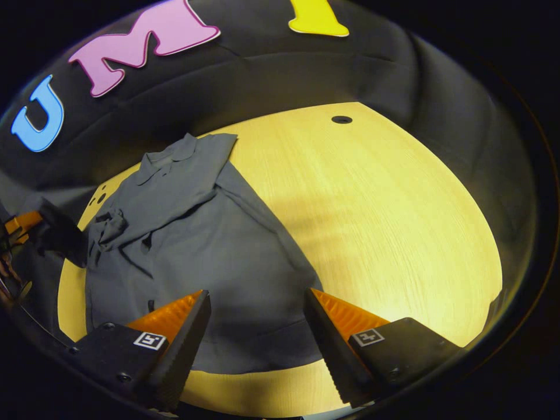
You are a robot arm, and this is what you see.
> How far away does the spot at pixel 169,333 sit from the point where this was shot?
Somewhere near 6.6 cm.
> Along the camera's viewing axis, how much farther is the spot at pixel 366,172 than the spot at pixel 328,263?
My estimate is 8.3 cm.
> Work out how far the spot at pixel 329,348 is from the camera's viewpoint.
Estimated at 7.5 cm.
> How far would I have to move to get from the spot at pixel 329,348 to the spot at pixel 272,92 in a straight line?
That's roughly 58.1 cm.
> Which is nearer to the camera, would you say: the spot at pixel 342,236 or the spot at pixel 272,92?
The spot at pixel 342,236, by the look of it.
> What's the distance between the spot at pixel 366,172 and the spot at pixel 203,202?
It comes to 29.5 cm.
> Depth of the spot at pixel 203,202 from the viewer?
Estimated at 31.5 cm.
